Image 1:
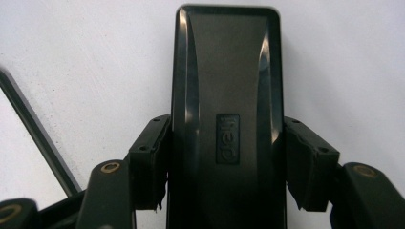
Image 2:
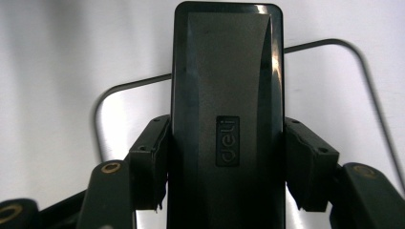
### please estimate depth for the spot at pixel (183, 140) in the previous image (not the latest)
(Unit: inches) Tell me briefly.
Estimated at 3.1 in.

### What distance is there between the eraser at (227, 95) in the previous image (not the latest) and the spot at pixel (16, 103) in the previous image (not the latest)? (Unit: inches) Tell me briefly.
4.9 in

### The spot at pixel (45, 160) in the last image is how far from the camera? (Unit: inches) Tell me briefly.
4.5 in from the camera.

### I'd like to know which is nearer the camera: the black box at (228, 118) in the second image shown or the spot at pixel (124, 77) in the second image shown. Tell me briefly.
Going with the black box at (228, 118) in the second image shown.

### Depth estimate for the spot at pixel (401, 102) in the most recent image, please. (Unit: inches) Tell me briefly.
Looks like 5.1 in.

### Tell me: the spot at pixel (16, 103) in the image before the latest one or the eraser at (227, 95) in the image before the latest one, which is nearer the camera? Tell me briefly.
The eraser at (227, 95) in the image before the latest one is the nearer one.

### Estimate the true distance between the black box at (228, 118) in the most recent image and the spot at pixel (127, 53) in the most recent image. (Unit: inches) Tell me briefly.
roughly 3.1 in

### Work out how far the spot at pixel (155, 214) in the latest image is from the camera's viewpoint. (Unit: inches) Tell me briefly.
The spot at pixel (155, 214) in the latest image sits about 4.0 in away.

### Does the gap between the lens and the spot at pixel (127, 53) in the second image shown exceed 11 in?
no

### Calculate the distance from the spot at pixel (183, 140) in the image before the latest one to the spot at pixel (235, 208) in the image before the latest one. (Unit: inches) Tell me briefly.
Roughly 1.2 in in a straight line.

